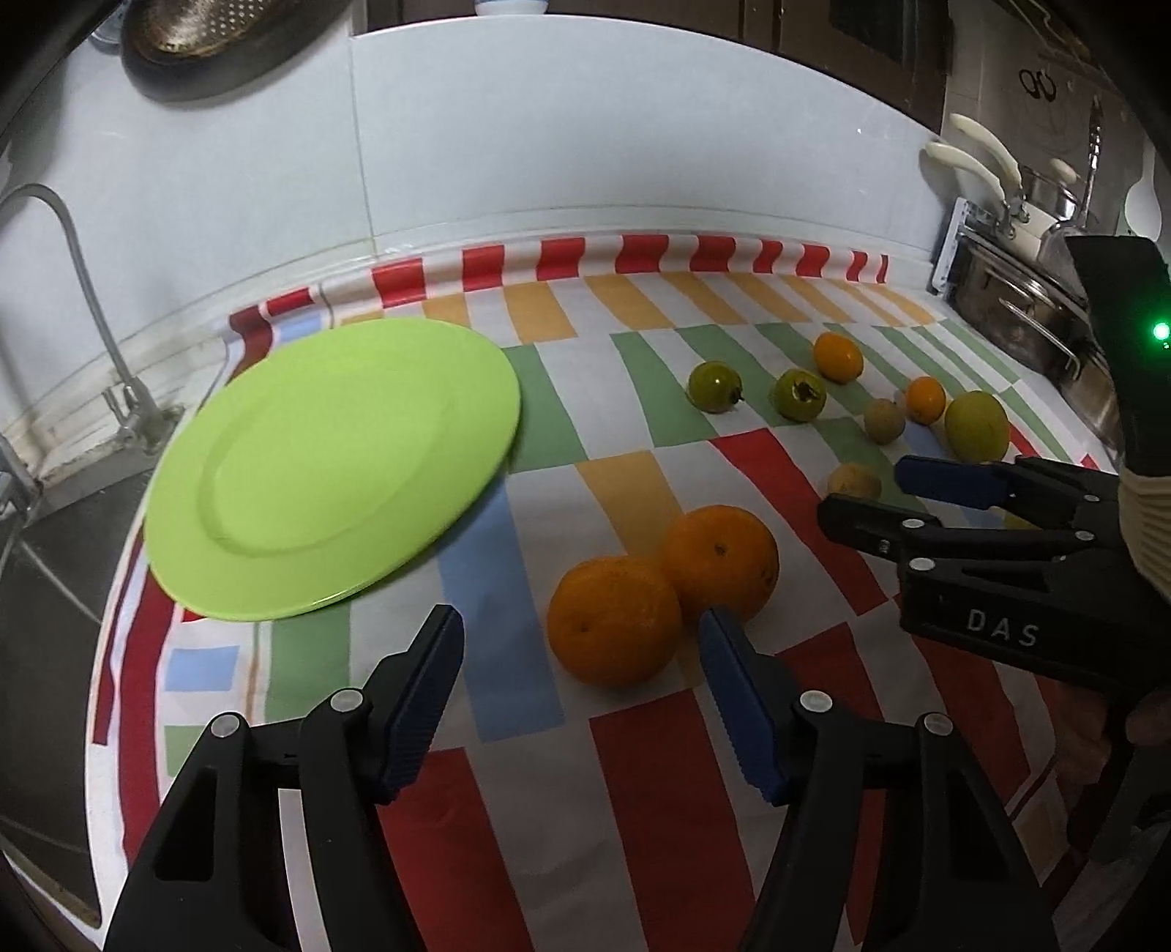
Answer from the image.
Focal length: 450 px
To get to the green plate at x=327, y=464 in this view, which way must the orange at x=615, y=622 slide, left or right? left
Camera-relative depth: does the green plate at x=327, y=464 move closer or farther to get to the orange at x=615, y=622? closer
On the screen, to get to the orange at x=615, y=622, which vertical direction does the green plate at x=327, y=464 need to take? down
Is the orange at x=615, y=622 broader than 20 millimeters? yes
